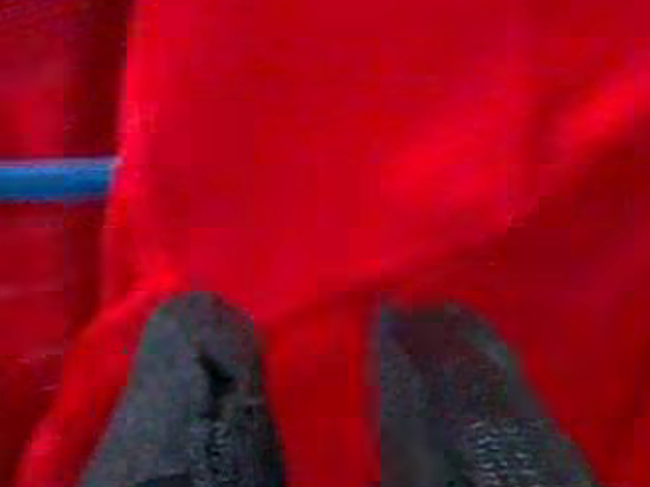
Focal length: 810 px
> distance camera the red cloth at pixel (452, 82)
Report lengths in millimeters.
127 mm
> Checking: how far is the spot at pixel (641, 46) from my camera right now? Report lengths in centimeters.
12.5 cm
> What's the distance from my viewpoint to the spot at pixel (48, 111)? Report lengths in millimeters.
147 mm
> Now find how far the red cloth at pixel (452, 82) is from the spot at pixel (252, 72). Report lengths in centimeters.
3.1 cm
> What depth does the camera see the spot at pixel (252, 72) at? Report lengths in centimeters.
12.6 cm
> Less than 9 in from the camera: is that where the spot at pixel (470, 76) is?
Yes
